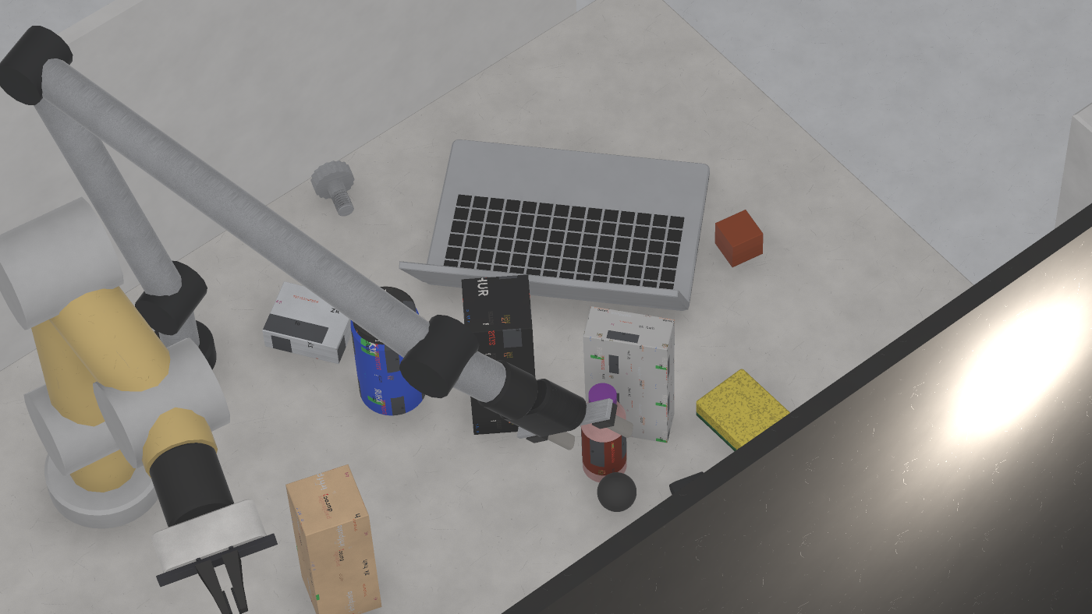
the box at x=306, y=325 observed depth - 3.7m.
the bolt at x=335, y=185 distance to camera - 3.8m.
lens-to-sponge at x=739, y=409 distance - 3.6m.
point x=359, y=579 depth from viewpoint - 3.4m.
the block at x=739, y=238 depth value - 3.7m.
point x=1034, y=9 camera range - 5.1m.
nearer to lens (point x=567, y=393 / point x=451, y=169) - Point x=567, y=393.
